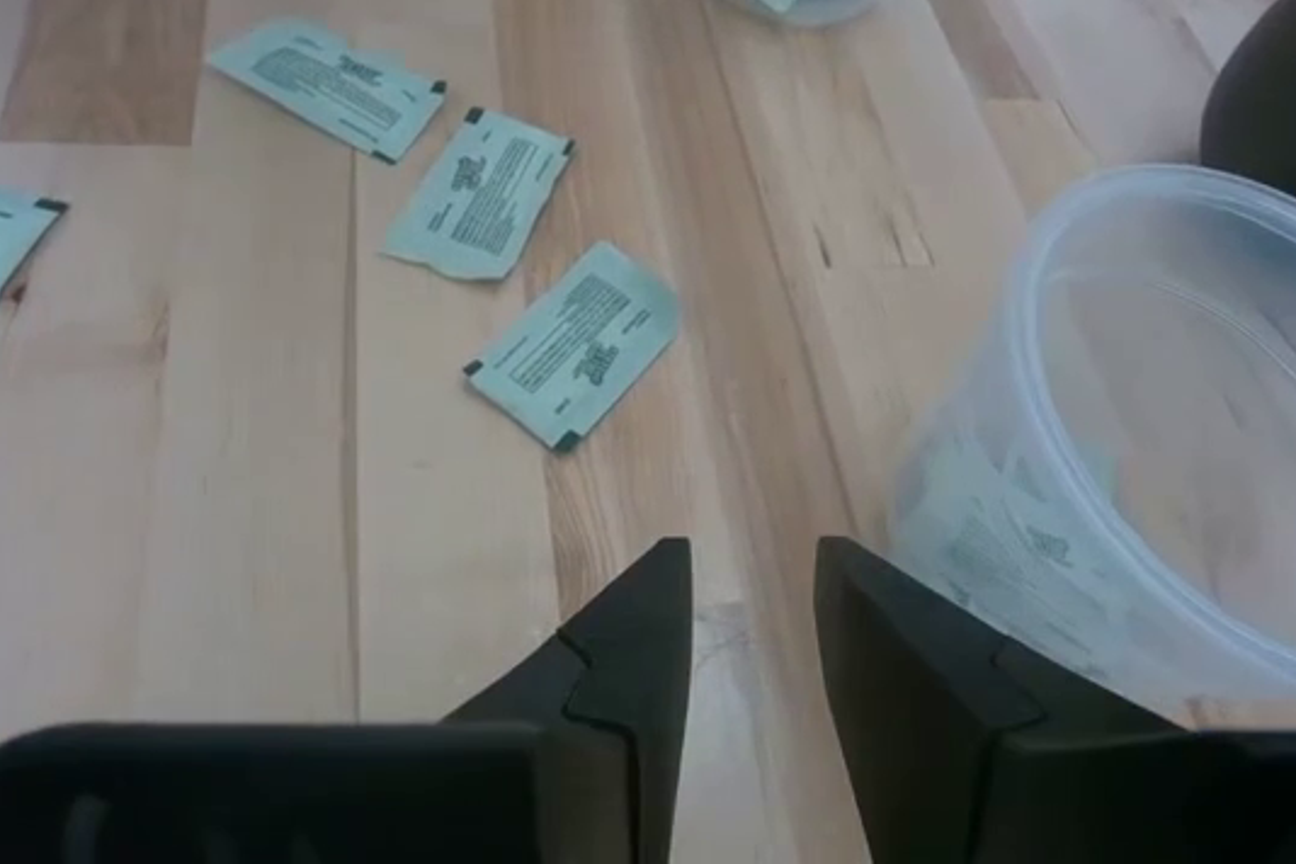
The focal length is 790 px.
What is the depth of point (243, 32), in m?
0.24
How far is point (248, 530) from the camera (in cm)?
17.7
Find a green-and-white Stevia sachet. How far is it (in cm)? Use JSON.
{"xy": [593, 331], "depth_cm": 21.7}
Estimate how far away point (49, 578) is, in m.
0.16
